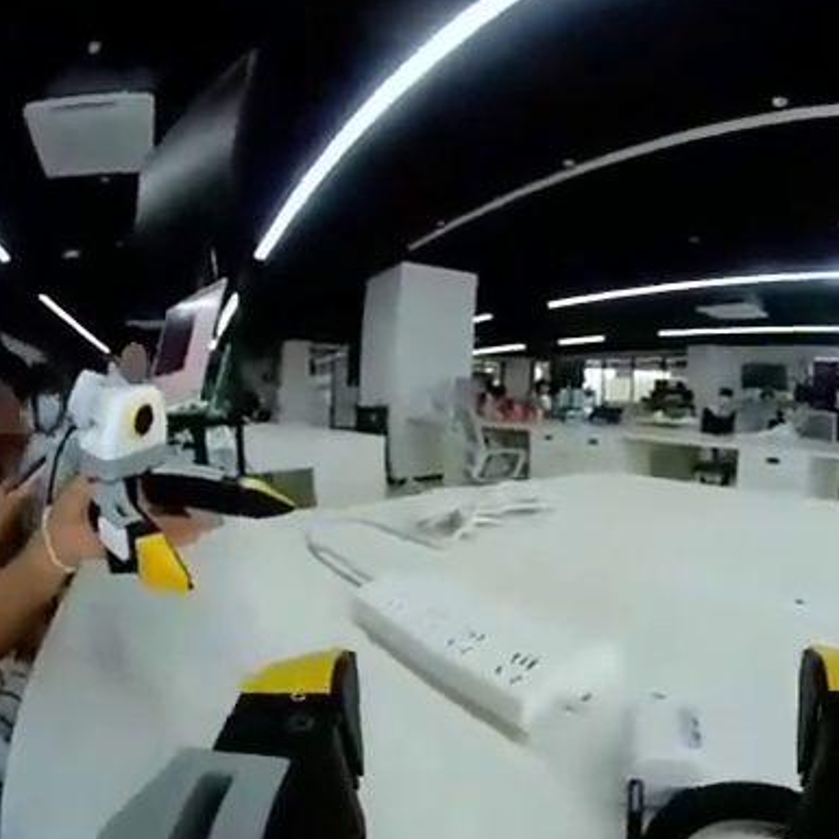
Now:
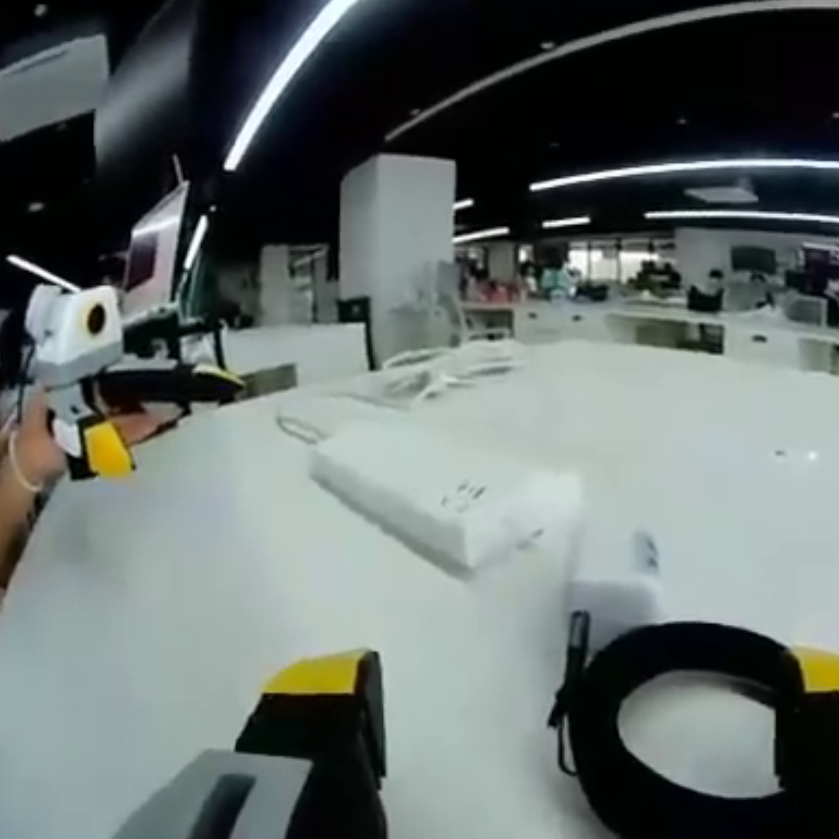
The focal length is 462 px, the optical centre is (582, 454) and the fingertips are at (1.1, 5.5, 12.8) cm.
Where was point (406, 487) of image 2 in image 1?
[457, 649]
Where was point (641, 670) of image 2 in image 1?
[691, 823]
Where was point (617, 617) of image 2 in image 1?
[668, 784]
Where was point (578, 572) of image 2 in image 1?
[633, 749]
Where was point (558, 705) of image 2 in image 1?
out of view
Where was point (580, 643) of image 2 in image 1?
[638, 807]
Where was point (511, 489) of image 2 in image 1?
[560, 662]
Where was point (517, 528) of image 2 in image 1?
[567, 693]
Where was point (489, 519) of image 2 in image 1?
[541, 689]
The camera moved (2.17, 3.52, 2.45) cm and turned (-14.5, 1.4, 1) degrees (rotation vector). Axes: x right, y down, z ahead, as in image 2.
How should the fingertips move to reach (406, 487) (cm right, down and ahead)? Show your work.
In image 1: (457, 649)
Lens distortion: large, but it has little effect on this depth
Without the rotation = (457, 649) rotated by (14.5, -1.4, -1) degrees = (456, 525)
Disparity in x = 456 - 406 = 50 px
Pixels from centre = 456 - 582 = -126 px
Depth = (focal length * move right - pixels from centre * move ahead) / disparity = (462 * 2.17 - (-126) * 2.45) / 50 = (1002.54 - (-308.7)) / 50 = 1311.24 / 50 = 26.2 cm
Right of the camera: about -10.5 cm
Down from the camera: about 2.0 cm
From the fingertips = (right, down, depth) - fingertips = (-10.5, 2.0, 26.2) - (1.1, 5.5, 12.8) = (-11.6, -3.5, 13.4) cm
If I closed now, would that point be between the fingertips? no
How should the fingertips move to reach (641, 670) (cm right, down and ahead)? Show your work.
In image 1: (691, 823)
Lens distortion: too large to triangulate
Depth by eye: about 13.9 cm
Right of the camera: about 2.0 cm
Down from the camera: about 7.1 cm
From the fingertips = (right, down, depth) - fingertips = (2.0, 7.1, 13.9) - (1.1, 5.5, 12.8) = (0.9, 1.6, 1.1) cm
If I closed now, would that point be between the fingertips? maybe
